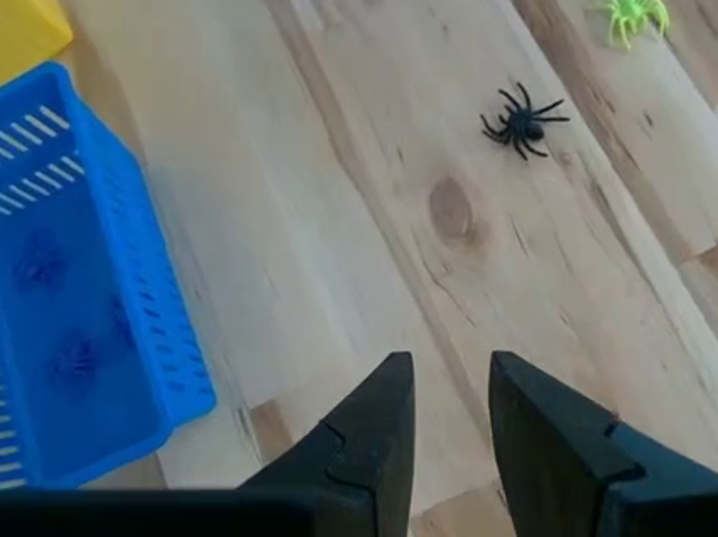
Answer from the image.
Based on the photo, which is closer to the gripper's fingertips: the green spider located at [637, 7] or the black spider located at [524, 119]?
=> black spider
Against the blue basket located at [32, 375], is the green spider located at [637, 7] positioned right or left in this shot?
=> right
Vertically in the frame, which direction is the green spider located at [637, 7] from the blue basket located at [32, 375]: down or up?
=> up
